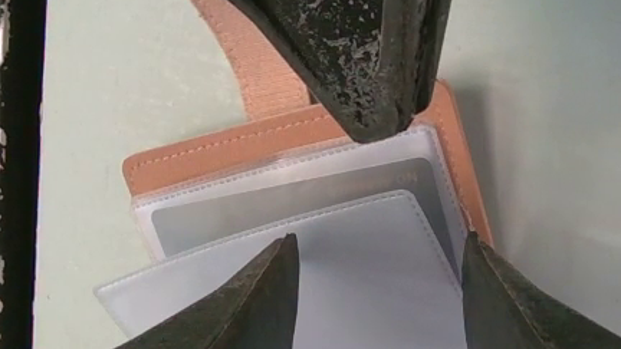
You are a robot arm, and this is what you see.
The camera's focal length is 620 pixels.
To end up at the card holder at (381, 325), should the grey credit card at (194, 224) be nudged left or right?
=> right
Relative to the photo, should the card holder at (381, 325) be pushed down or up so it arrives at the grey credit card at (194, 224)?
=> up
